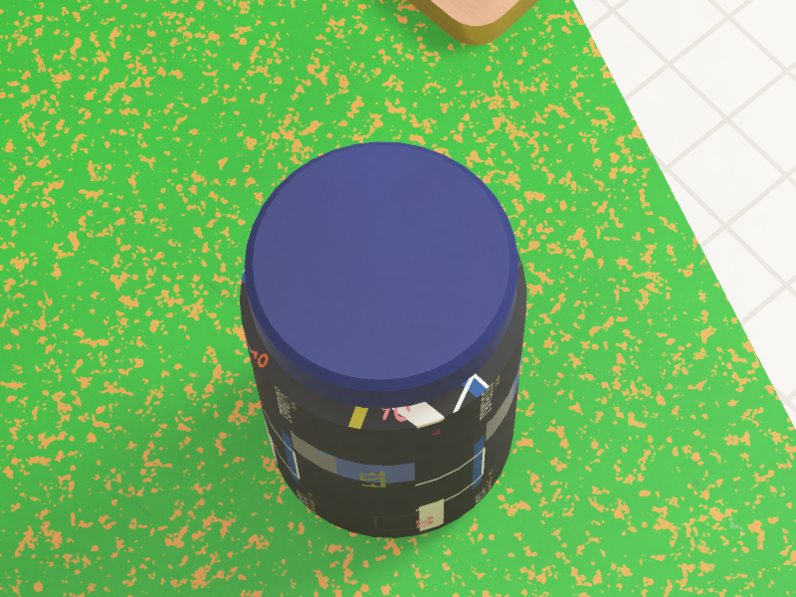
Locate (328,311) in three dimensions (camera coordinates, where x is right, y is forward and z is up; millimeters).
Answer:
(-15, 445, -3)

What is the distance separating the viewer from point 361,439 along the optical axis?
46.2 cm

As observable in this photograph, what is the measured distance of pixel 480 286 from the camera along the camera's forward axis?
1.466 feet

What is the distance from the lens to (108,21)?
606mm

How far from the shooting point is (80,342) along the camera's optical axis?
1.851 ft

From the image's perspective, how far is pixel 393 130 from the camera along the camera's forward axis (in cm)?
58.9

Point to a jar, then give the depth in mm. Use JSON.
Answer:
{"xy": [385, 335], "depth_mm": 443}

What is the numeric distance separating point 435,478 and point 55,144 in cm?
17.1

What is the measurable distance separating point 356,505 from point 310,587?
0.119 ft

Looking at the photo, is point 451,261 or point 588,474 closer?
point 451,261

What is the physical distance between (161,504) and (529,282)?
0.121 m

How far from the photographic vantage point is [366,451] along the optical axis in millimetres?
469

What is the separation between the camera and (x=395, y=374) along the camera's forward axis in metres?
0.439

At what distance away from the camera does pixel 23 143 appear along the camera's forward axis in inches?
23.21

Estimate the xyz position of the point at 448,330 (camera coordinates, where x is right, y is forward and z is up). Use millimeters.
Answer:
(11, 443, -7)

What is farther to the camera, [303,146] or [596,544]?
[303,146]

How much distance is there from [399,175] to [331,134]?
0.439 ft

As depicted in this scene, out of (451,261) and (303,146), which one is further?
(303,146)
